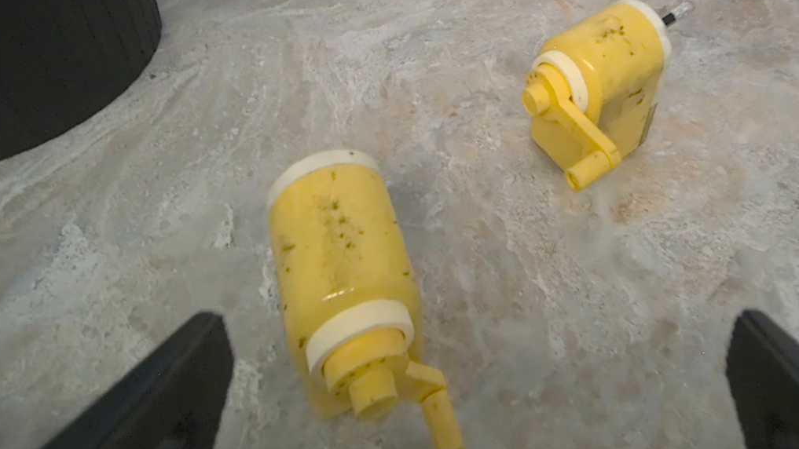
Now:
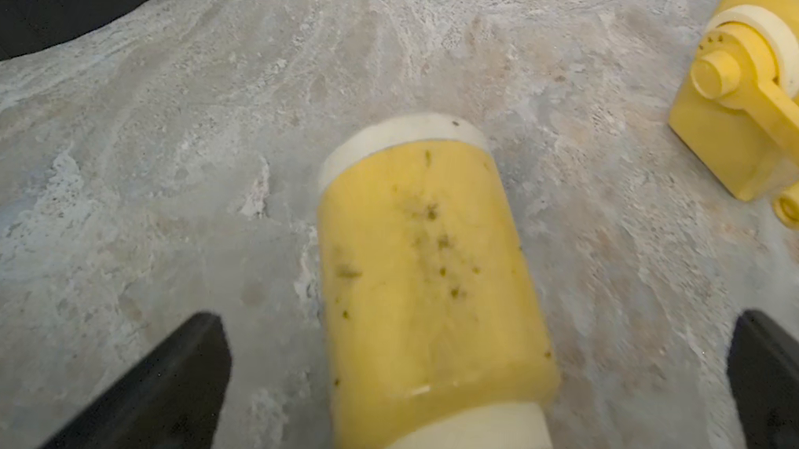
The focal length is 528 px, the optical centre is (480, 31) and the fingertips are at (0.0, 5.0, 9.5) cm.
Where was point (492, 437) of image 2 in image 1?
[370, 315]
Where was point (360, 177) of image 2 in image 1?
[291, 194]
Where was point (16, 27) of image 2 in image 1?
[17, 131]
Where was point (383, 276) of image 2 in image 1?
[307, 244]
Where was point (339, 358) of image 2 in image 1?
[285, 294]
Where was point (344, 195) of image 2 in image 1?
[283, 205]
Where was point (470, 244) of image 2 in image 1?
[359, 219]
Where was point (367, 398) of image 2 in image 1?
[302, 307]
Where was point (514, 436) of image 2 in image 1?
[384, 315]
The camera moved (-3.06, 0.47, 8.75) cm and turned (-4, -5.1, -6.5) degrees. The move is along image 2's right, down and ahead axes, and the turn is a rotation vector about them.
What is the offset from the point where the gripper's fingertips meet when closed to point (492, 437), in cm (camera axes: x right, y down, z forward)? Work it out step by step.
Same point in image 1: (370, 315)
Lens distortion: small
With the camera's turn undone = (370, 315) rotated by (4, 5.1, 6.5) degrees = (393, 254)
Parallax in y = 254 − 437 = -183 px
Pixels from centre = 254 − 31 = 223 px
Depth = (focal length × move down − pixels from centre × move ahead) ÷ parallax = (528 × 0.47 − 223 × 8.75) ÷ (-183) = (248.16 − 1951.25) ÷ (-183) = -1703.09 ÷ (-183) = 9.3 cm
Right of the camera ≈ 0.2 cm
Down from the camera ≈ 6.7 cm
Offset = (right, down, depth) − fingertips = (0.2, 6.7, 9.3) − (0.0, 5.0, 9.5) = (0.2, 1.7, -0.2) cm
Between the fingers? maybe
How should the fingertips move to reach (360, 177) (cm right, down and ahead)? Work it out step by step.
Same point in image 1: (291, 194)
Lens distortion: small, but non-square pixels can throw off triangulation
Estimated depth ≈ 11.8 cm
Right of the camera ≈ -2.7 cm
Down from the camera ≈ 3.1 cm
Offset = (right, down, depth) − fingertips = (-2.7, 3.1, 11.8) − (0.0, 5.0, 9.5) = (-2.7, -1.9, 2.3) cm
Between the fingers? no
